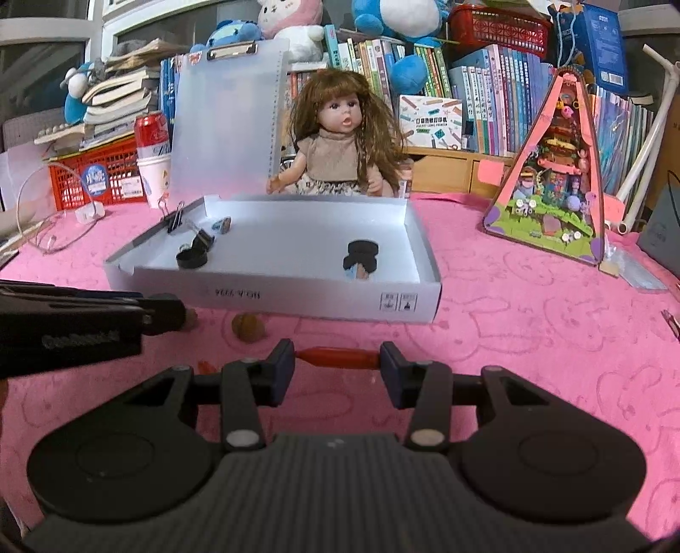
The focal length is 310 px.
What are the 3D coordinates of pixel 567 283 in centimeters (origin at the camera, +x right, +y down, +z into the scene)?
(25.8, 1.4, 28.5)

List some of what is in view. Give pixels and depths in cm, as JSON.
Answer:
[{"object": "translucent clipboard", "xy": [225, 122], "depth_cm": 49.4}, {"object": "red drink can", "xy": [150, 131], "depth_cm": 45.4}, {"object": "long-haired doll", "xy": [340, 139], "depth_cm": 46.3}, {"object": "pink triangular dollhouse", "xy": [553, 182], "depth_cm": 33.3}]

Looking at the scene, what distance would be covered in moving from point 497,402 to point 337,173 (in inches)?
18.11

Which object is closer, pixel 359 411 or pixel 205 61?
pixel 359 411

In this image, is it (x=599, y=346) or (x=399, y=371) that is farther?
(x=599, y=346)

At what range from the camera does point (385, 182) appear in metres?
0.473

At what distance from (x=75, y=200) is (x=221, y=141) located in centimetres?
47.2

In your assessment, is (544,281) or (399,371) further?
(544,281)

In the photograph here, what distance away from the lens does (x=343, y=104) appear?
0.428m

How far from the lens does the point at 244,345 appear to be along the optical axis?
21.1 centimetres

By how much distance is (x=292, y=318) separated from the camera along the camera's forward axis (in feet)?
0.787

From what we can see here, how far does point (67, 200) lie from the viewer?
0.590 meters

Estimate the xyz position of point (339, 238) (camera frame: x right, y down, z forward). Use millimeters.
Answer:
(4, -38, 371)

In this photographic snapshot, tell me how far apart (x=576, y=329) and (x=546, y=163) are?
23.2 cm

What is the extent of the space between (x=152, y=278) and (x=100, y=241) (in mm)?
249

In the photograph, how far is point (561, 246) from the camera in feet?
1.130

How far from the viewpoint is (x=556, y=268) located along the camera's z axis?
0.317 m

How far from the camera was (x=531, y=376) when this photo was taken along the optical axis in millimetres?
177
